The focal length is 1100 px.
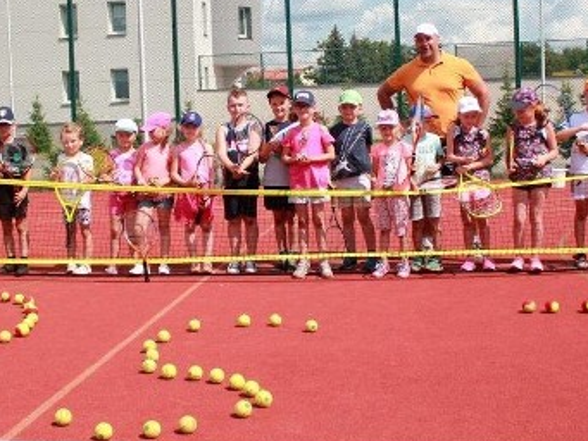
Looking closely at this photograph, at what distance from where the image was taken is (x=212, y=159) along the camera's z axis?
1148cm

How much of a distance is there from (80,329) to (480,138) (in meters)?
4.36

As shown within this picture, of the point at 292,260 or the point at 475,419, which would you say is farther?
the point at 292,260

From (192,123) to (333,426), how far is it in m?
5.92

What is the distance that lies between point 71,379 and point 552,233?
25.0 feet

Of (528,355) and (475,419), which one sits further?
(528,355)

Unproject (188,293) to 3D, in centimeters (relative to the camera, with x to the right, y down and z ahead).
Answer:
(-95, 66, 993)

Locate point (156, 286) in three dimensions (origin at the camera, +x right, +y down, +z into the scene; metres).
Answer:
(-1.31, 0.63, 10.40)

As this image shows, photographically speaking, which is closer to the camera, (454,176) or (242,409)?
(242,409)

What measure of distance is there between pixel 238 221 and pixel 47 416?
5.32 m

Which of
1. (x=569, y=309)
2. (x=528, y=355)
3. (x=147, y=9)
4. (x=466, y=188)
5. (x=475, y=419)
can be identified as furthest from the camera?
(x=147, y=9)

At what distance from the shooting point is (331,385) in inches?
255

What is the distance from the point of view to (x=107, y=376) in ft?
22.5

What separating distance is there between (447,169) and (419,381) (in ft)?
14.6

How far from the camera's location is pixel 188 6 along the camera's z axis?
2786cm

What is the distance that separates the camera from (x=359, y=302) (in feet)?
30.2

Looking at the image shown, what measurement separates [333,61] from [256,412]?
1749 cm

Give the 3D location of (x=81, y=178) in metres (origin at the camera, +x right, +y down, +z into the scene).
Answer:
(-2.25, -0.45, 11.67)

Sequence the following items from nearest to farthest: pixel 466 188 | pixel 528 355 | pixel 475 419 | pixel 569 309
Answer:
1. pixel 475 419
2. pixel 528 355
3. pixel 569 309
4. pixel 466 188

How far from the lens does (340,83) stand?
2295 centimetres

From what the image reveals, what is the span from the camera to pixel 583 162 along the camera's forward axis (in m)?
10.7

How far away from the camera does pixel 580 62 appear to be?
23.6 m

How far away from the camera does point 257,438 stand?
215 inches
